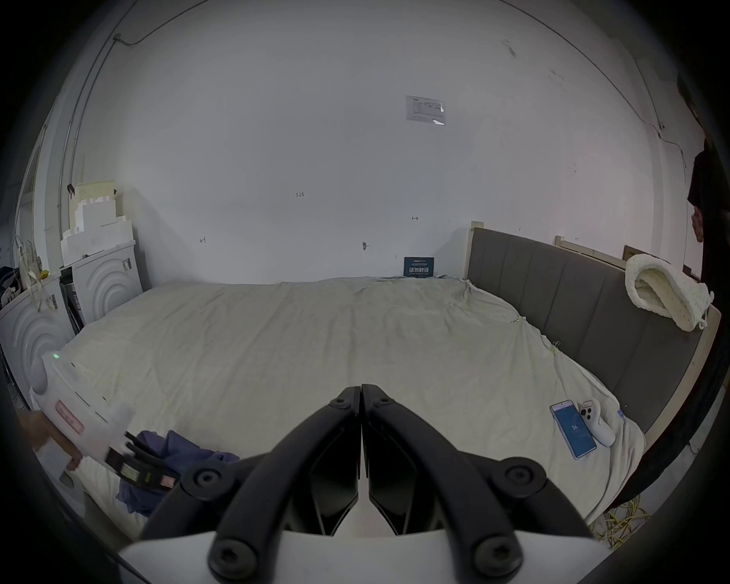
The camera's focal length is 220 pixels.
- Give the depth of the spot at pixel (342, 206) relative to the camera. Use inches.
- 42.7 inches
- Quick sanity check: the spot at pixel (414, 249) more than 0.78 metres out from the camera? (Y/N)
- Y
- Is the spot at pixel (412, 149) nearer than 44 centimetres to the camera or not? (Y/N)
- N
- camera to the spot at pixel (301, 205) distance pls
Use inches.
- 42.0 inches
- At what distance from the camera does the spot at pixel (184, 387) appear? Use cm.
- 38.6 centimetres
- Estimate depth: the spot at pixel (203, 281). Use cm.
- 116.0 centimetres
